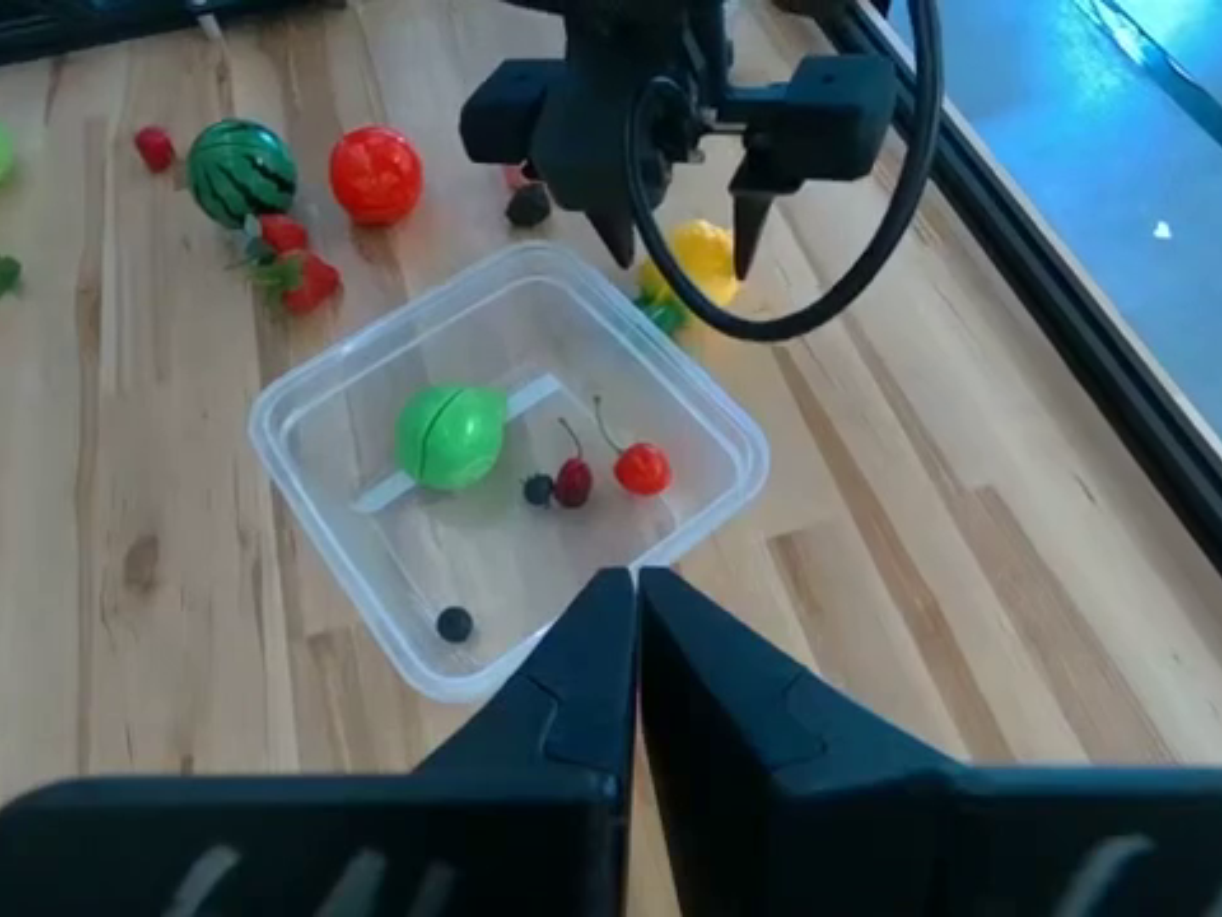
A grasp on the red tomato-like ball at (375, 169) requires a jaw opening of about 0.05 m.
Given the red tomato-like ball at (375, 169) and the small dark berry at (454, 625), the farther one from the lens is the red tomato-like ball.
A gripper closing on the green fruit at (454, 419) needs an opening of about 0.05 m.
